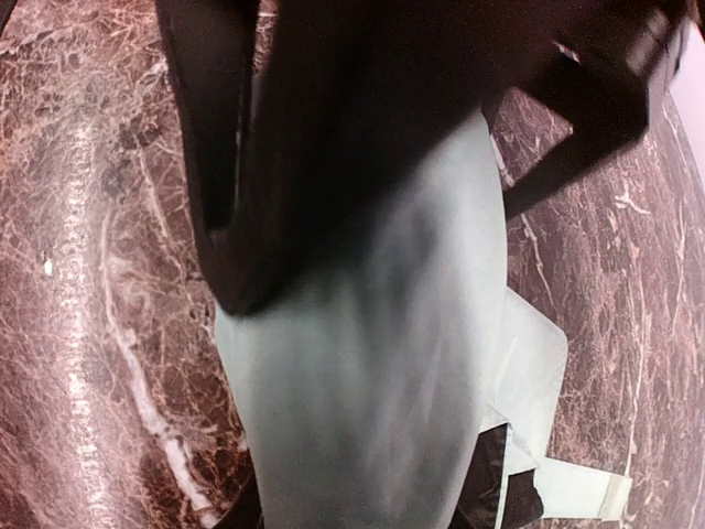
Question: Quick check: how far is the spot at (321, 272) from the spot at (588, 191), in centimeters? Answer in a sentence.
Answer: It's about 21 cm.

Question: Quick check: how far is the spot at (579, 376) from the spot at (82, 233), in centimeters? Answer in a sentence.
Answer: It's about 22 cm.

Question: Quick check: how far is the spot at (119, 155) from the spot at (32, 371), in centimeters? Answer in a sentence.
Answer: It's about 7 cm.

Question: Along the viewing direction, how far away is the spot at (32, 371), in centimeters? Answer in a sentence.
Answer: I'd say 8 cm.

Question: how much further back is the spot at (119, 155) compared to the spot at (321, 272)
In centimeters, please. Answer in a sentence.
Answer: Depth difference is 4 cm.

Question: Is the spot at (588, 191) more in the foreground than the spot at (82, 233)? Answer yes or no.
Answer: No.

